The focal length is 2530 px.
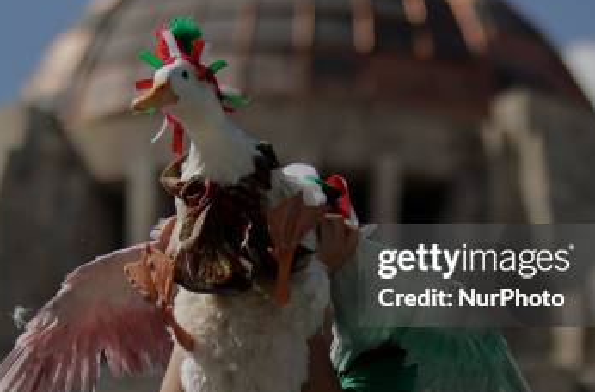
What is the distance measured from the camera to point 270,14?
37026 mm

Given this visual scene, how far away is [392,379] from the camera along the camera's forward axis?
28.6 feet

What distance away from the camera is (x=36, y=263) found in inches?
1345

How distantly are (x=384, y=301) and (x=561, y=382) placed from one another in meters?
19.3

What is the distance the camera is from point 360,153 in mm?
35354

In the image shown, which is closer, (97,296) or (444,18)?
(97,296)

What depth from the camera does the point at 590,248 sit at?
11.8 meters

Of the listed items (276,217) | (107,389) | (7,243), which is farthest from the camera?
(7,243)

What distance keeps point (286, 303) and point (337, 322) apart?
17.8 inches

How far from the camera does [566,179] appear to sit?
35.1m

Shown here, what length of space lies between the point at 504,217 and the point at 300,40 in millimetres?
4023

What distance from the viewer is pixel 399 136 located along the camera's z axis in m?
35.8

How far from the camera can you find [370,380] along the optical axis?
8.68 m

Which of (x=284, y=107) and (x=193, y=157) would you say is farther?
(x=284, y=107)

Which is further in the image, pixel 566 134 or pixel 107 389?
pixel 566 134

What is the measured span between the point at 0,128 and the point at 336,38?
515cm

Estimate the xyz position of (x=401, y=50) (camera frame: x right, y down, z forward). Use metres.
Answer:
(1.53, -2.13, 37.12)

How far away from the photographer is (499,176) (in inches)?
1414

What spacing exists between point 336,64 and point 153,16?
9.80 ft

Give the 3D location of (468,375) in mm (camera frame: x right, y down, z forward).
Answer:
(606, 636, 8972)

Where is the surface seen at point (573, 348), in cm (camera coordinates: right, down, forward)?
(337, 186, 3092)

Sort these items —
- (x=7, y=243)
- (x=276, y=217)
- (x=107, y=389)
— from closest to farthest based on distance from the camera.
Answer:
(x=276, y=217) → (x=107, y=389) → (x=7, y=243)

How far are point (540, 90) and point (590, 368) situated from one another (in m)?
8.35
